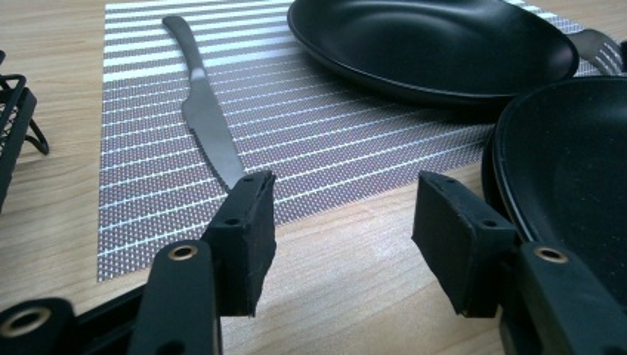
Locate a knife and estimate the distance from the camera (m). <207, 122>, 0.19 meters
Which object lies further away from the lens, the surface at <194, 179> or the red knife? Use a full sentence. I can't spot any red knife.
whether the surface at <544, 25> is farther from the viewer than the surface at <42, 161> yes
